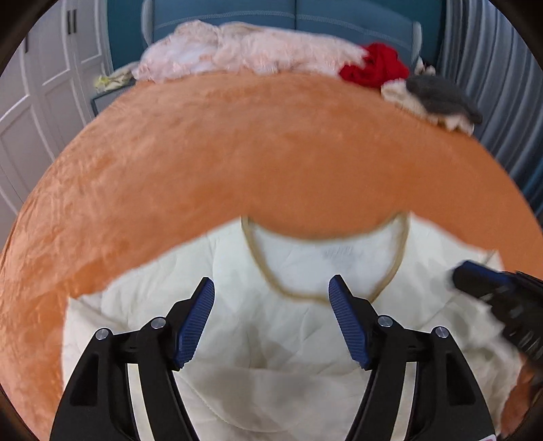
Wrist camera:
From where this photo was taken, how far away is the spot at pixel (x=160, y=124)?
=> It's about 37.8 centimeters away.
How far is the spot at pixel (x=405, y=309) from me, looking through this camera?
=> Its depth is about 15.0 centimeters.
So how far is the spot at pixel (x=294, y=148) from the spot at pixel (x=191, y=117)?
=> Around 25.3 centimeters.
distance camera the spot at pixel (x=191, y=117)
=> It's 39.2 centimeters away.
What's the camera's distance to the spot at pixel (x=294, y=148)?
=> It's 32.0 centimeters away.
What's the distance to the spot at pixel (x=198, y=229) from the camera position?
=> The camera is 21.7 centimeters from the spot at pixel (x=198, y=229).
